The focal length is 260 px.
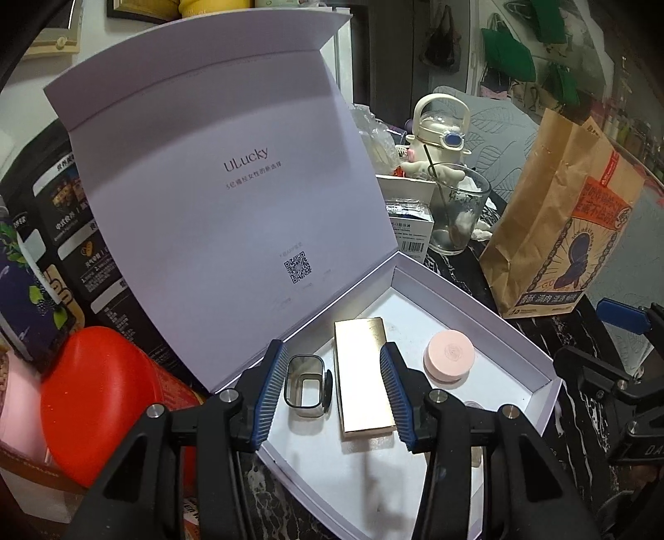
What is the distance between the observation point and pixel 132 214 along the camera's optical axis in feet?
0.388

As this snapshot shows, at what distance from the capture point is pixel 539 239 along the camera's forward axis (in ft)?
0.603

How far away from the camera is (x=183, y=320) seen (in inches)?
5.83

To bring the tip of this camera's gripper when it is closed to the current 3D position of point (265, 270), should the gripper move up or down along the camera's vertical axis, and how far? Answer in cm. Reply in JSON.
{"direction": "up", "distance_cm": 4.2}

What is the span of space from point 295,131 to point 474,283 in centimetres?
27.9

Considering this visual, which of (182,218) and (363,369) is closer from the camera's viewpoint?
(182,218)

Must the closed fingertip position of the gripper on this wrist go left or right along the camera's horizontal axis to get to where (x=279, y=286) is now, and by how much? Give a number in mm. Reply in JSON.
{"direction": "left", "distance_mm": 38}

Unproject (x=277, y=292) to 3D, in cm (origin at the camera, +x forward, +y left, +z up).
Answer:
(18.7, 4.0, -0.8)

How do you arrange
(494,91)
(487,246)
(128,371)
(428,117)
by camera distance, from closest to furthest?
(128,371)
(487,246)
(428,117)
(494,91)

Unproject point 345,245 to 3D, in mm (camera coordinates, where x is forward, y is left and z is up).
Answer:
(217, -13, 31)

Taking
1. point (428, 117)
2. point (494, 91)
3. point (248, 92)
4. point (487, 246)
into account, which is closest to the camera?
point (248, 92)

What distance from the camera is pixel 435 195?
0.916 ft

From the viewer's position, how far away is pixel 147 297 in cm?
13.2

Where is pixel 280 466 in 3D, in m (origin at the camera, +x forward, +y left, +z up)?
(0.152, 0.038, -0.139)

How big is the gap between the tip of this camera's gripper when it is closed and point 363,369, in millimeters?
78

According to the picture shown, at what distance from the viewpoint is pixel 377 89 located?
272.2cm

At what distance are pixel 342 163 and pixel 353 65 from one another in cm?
369.3

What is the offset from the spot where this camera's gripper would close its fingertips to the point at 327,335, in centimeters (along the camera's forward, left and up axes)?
(11.2, 0.3, -1.8)

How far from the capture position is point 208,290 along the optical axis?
156 mm

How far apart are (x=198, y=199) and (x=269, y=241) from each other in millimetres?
59

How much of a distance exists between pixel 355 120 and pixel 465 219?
0.633ft

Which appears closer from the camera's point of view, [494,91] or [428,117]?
[428,117]

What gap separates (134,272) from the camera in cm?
12.5

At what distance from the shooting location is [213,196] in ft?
0.484

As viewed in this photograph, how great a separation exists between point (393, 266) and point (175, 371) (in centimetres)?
23.9

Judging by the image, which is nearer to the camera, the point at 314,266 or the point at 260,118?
the point at 260,118

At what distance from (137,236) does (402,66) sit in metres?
3.299
